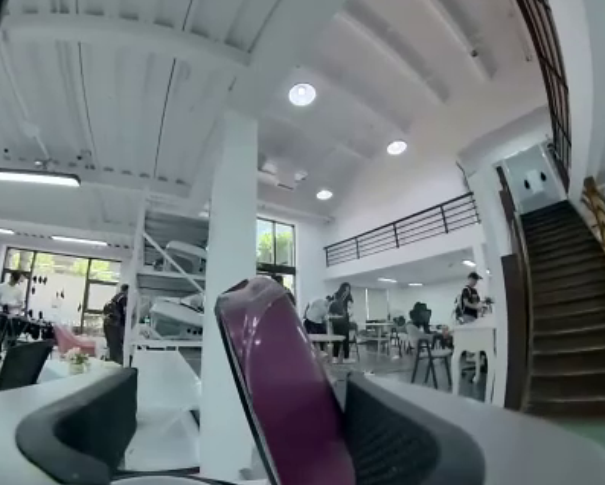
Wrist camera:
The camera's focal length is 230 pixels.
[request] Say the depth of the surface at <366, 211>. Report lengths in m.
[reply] 7.72m.
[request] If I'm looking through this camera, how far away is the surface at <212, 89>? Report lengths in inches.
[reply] 63in.
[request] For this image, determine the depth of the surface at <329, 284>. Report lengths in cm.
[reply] 818cm.
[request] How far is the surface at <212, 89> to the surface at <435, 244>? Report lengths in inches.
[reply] 236in.
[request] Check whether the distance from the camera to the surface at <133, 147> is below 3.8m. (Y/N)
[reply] Y.
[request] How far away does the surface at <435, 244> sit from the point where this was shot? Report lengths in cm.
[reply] 582cm.
